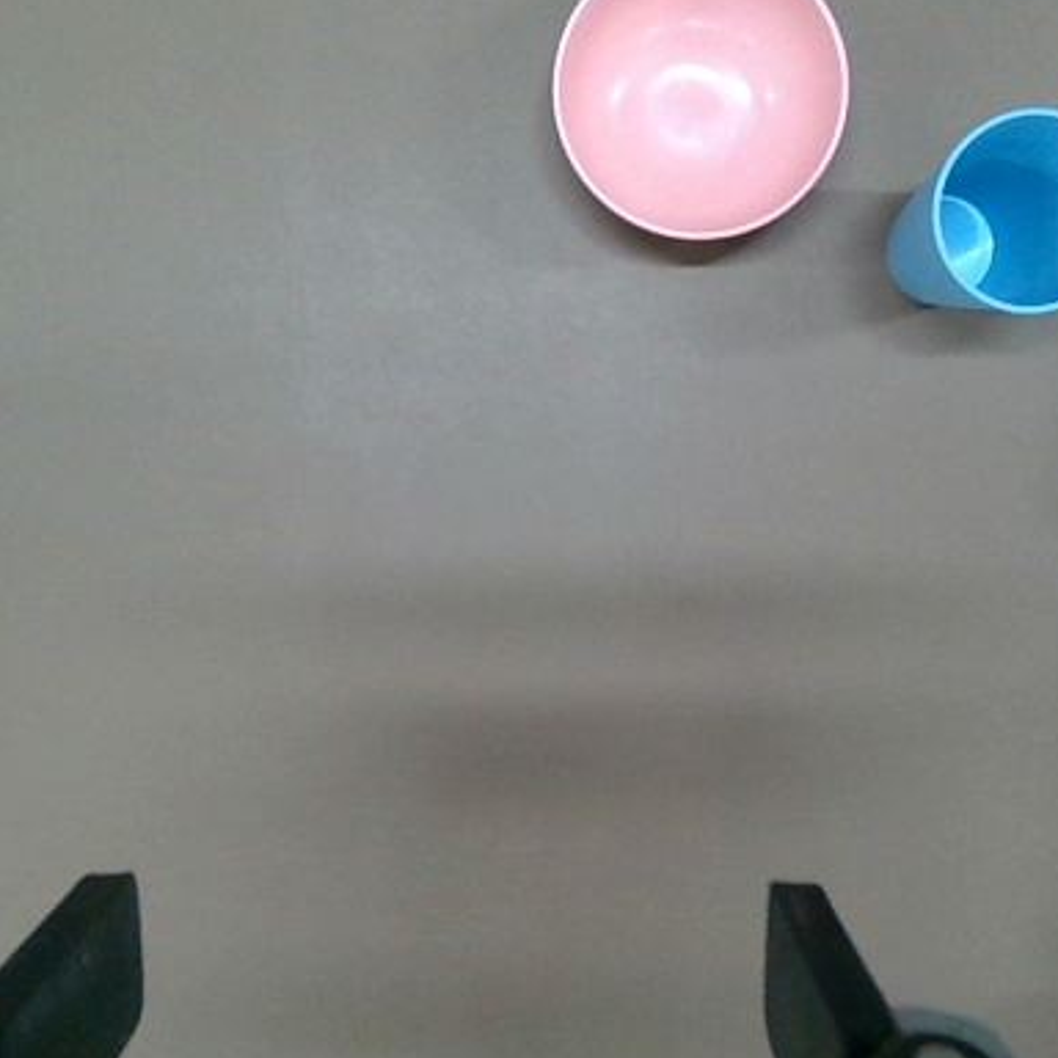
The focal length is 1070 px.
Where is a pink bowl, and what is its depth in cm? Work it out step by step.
Location: (701, 84)
Edge pixels: (555, 88), (847, 88)
Size in pixels = 847 - 555 = 292 px
Real size ≈ 13.4 cm
Distance from the camera = focal length * real size / size in pixels = 1070 * 13.4 / 292 = 49.1 cm
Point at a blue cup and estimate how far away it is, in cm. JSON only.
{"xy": [1018, 224], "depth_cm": 51.5}
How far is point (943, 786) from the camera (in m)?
0.570
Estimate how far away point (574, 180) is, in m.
0.544
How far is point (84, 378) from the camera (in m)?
0.555
